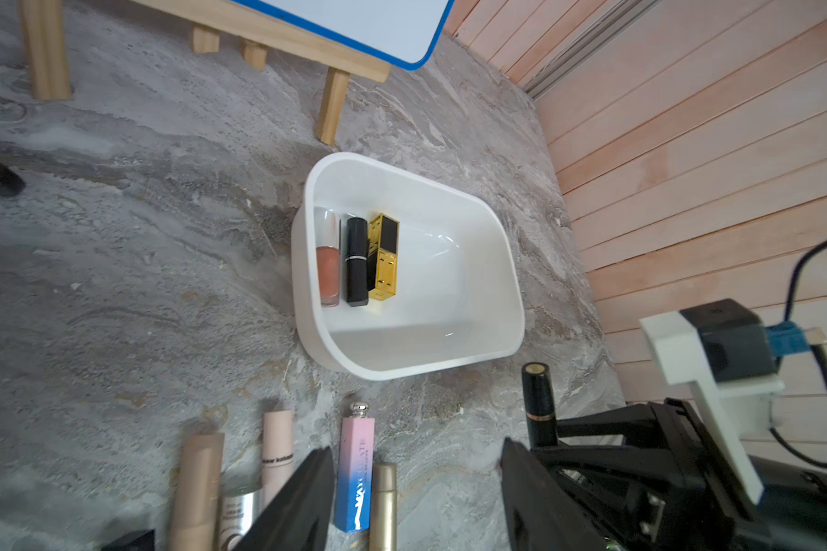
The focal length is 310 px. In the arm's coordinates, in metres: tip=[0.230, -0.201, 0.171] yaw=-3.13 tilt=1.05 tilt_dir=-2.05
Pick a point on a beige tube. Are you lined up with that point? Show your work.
Beige tube: pixel (197, 491)
Going straight down, the gripper lands at: (272, 439)
Offset right in the image ≈ -0.035 m
Offset up in the image ≈ -0.024 m
Image right, in the arm's axes = (cos(yaw), sin(yaw)) = (cos(-3.13), sin(-3.13)) = (-1.000, -0.012)
Image up, in the arm's axes = (-sin(yaw), cos(yaw)) = (0.012, -1.000)
Move = offset right * image right + offset up * image up = -0.035 * (-1.000, -0.012) + (-0.024) * (0.012, -1.000) = (0.035, 0.024) m
Goal = tip + move = (0.230, -0.201) + (0.035, 0.024) = (0.265, -0.177) m
Distance to move = sqrt(0.035^2 + 0.024^2) = 0.042 m
Lined up (within 0.02 m)? 0.042 >= 0.02, so no
